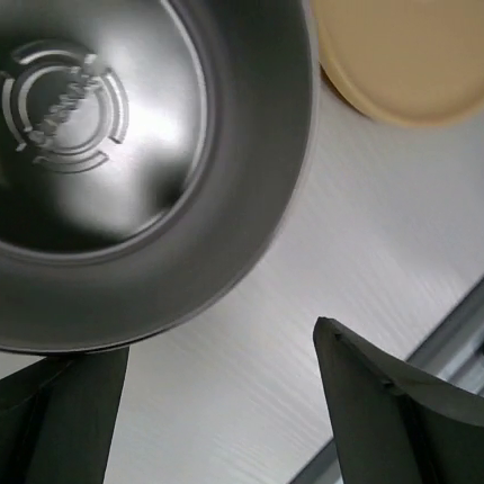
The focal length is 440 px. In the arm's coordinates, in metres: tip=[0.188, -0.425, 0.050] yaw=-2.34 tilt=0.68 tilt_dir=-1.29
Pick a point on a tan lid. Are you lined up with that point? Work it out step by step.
Tan lid: pixel (414, 62)
Where the gripper would land if it went straight down: (194, 298)
Gap right in the picture ≈ 0.087 m
Gap up in the picture ≈ 0.094 m
Picture right, in the arm's axes = (cos(yaw), sin(yaw)) = (cos(-2.34), sin(-2.34)) = (-0.696, -0.718)
Picture up, in the arm's axes = (-sin(yaw), cos(yaw)) = (0.718, -0.696)
Move = gap right * picture right + gap up * picture up = 0.087 * (-0.696, -0.718) + 0.094 * (0.718, -0.696) = (0.007, -0.128) m
Target = tip + move = (0.188, -0.425) + (0.007, -0.128) = (0.195, -0.553) m
Length of the move = sqrt(0.007^2 + (-0.128)^2) = 0.128 m
Lined up (within 0.02 m)? 0.128 >= 0.02, so no
